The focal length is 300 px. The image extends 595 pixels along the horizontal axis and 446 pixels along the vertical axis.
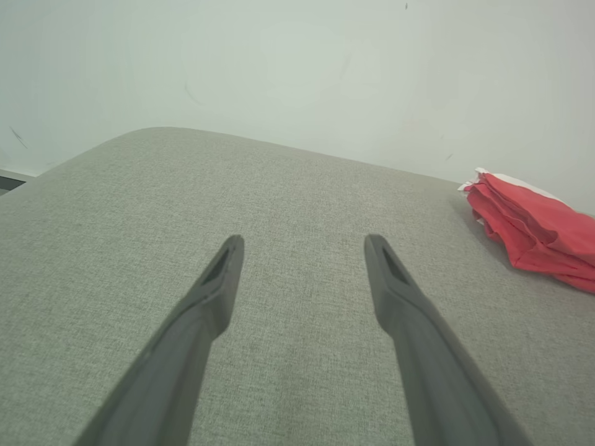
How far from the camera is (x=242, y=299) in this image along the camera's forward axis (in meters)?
0.221

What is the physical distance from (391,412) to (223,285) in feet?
0.503

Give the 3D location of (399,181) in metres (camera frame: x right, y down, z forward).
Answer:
(0.147, -0.059, 0.431)

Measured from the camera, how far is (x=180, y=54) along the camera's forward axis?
0.623 metres

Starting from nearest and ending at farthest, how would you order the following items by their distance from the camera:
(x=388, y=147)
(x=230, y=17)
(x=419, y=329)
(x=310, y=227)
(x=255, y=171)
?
(x=419, y=329) → (x=310, y=227) → (x=255, y=171) → (x=230, y=17) → (x=388, y=147)

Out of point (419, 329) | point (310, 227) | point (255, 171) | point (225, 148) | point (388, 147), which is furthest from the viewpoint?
point (388, 147)

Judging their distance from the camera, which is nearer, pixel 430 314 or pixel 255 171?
pixel 430 314

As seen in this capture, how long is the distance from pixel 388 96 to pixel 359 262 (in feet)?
1.552

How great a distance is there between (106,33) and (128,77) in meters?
0.089

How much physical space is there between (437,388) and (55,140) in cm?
96.8

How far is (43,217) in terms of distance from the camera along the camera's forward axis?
0.268 meters

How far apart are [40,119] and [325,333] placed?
891 millimetres

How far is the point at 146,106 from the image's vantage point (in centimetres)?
68.3

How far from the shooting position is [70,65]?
2.152ft

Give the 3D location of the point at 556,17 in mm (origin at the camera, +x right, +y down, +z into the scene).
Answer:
(455, -364, 510)

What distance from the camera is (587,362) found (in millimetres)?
217

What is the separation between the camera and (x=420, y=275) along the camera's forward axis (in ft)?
0.859

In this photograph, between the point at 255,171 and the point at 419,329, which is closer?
the point at 419,329

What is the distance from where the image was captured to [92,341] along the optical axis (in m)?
0.183

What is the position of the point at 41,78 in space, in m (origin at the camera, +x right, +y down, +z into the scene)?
(-0.581, -0.329, 0.678)

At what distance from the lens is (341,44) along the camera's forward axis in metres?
0.581

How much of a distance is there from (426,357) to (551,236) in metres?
0.290

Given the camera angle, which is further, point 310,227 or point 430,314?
point 310,227
